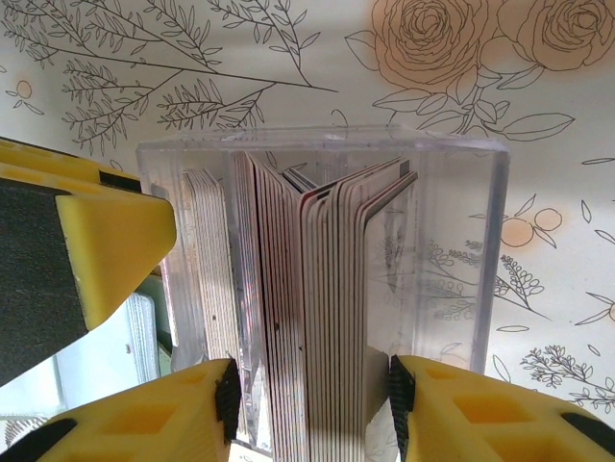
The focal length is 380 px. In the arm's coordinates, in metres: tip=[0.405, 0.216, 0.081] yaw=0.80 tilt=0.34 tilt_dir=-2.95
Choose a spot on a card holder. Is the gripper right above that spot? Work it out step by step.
Card holder: at (461, 241)
Where the gripper would land: (315, 373)
Offset right in the picture ≈ 0.039 m
Offset up in the picture ≈ 0.019 m
Picture right, in the arm's axes = (cos(yaw), sin(yaw)) = (cos(0.80), sin(0.80)) = (0.697, 0.717)
Picture up, in the arm's axes = (-sin(yaw), cos(yaw)) = (-0.717, 0.697)
Move = offset right × picture right + offset up × picture up = 0.039 × (0.697, 0.717) + 0.019 × (-0.717, 0.697) = (0.014, 0.041) m
Goal = tip + move = (0.405, 0.216) + (0.014, 0.041) = (0.419, 0.257) m
Distance to move = √(0.014² + 0.041²) = 0.043 m
Lined up (within 0.02 m)? 0.043 ≥ 0.02, so no
